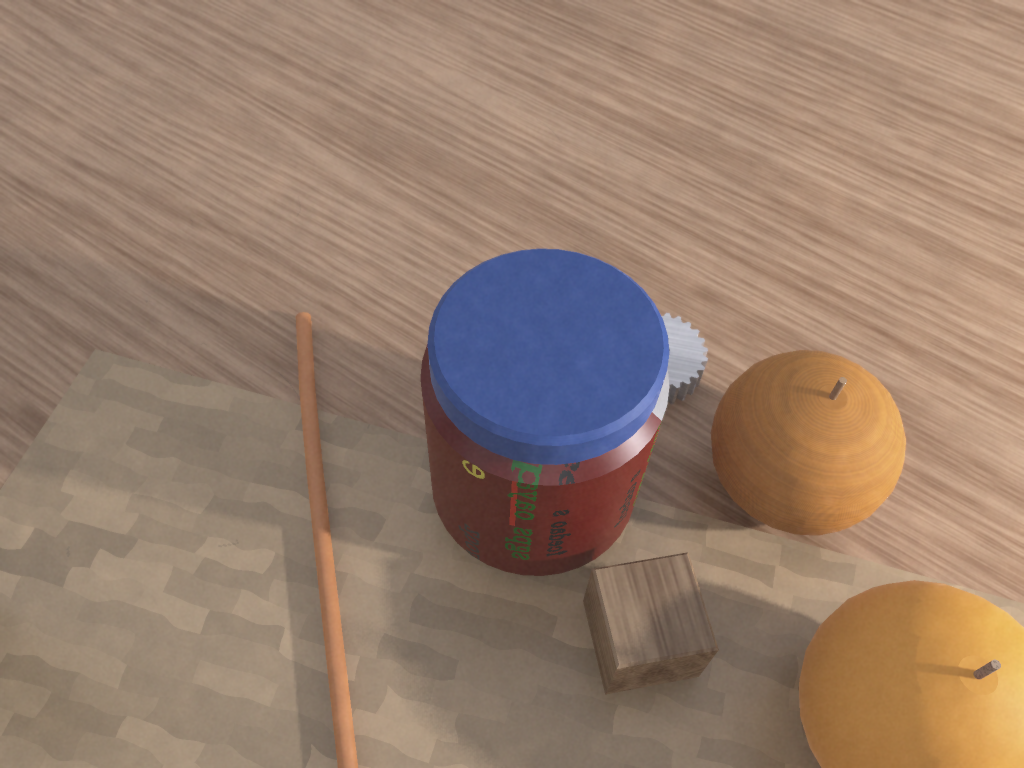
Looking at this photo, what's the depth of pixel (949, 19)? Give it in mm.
Measured from the camera, pixel (949, 19) is 513 mm away.
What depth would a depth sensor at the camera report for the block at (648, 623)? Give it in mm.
In camera coordinates, the block at (648, 623) has a depth of 285 mm.
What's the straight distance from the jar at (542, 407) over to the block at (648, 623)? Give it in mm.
Straight-line distance, the jar at (542, 407) to the block at (648, 623): 84 mm.
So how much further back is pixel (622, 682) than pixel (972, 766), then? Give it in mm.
Pixel (622, 682) sits deeper in the scene than pixel (972, 766), by 57 mm.
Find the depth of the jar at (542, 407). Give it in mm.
The jar at (542, 407) appears at a camera distance of 251 mm.
